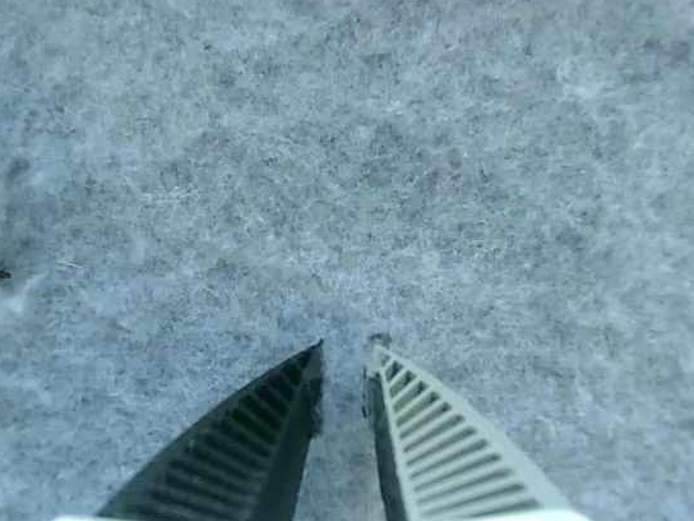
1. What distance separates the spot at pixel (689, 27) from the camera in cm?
13.1 cm
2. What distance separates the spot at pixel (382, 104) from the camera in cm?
13.7 cm
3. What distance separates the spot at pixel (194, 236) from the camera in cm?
13.9 cm
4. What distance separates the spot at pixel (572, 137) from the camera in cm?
13.2 cm
